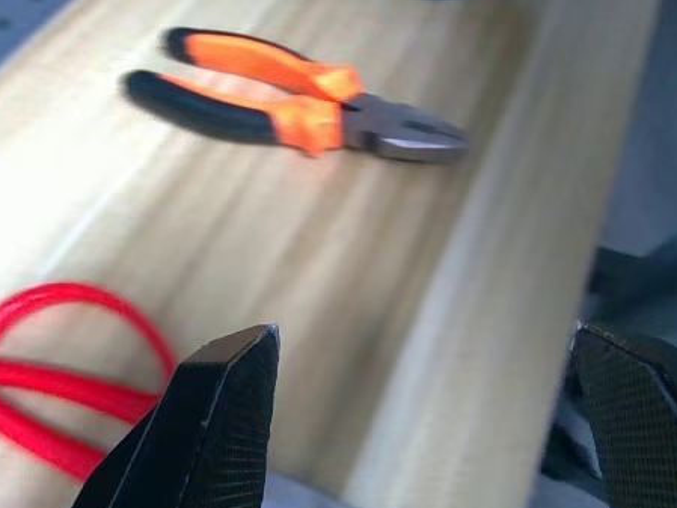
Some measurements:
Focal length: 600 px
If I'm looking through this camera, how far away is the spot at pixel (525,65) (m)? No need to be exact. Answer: Looks like 0.29 m.
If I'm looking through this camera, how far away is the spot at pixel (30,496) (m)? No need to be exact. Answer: Looks like 0.18 m.
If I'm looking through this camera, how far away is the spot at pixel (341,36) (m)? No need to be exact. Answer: Looks like 0.30 m.
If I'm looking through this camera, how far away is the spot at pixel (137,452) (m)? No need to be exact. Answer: Looks like 0.07 m.
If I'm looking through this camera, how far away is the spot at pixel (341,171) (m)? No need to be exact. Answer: Looks like 0.25 m.
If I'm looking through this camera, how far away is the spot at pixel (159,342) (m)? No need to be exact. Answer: Looks like 0.20 m.
